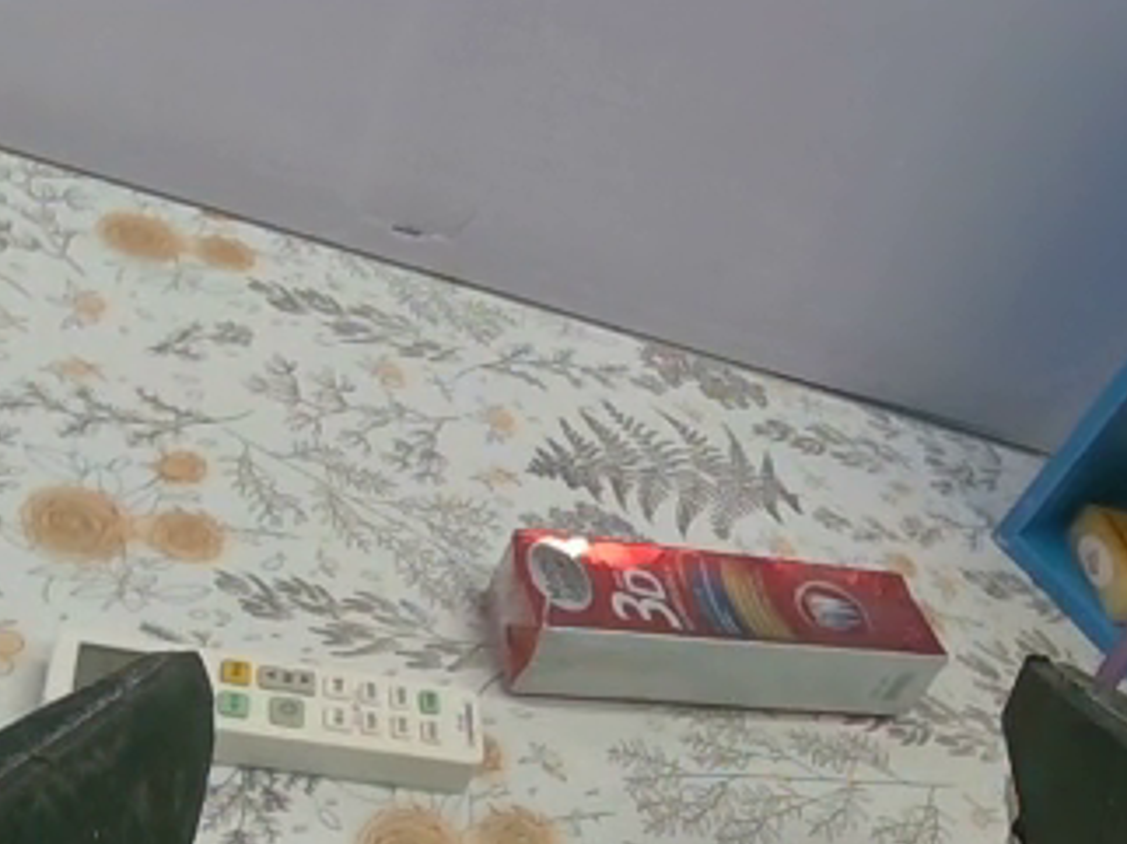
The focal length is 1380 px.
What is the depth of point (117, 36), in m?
0.666
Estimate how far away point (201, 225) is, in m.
0.688
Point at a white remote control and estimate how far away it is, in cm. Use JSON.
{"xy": [288, 716], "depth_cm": 46.8}
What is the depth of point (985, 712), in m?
0.660
